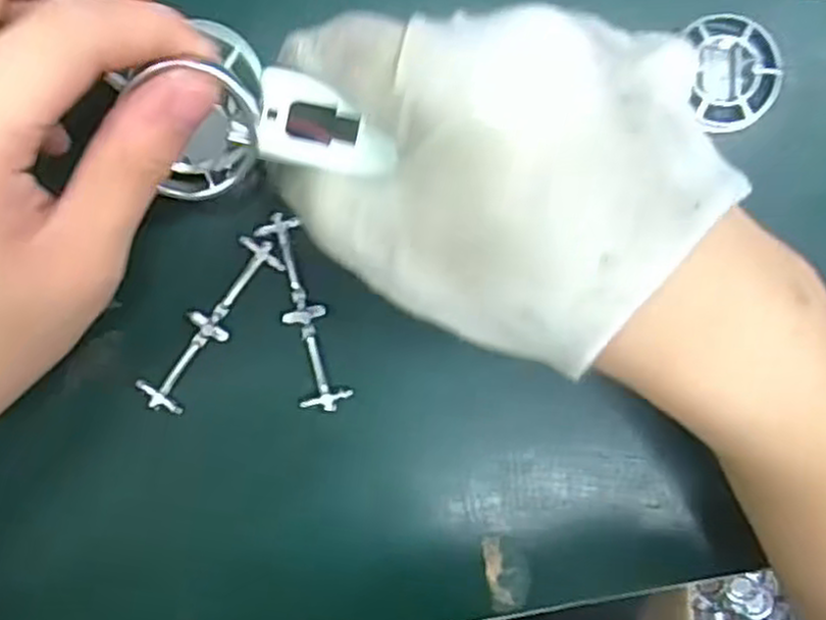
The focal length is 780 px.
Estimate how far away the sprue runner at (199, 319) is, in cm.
27.9
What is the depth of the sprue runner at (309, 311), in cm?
28.1
